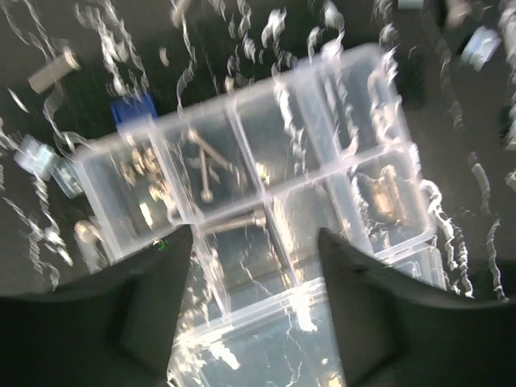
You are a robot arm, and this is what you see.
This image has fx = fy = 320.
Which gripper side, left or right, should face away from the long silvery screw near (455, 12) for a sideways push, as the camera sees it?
left
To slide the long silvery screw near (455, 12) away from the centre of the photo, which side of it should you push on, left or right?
left
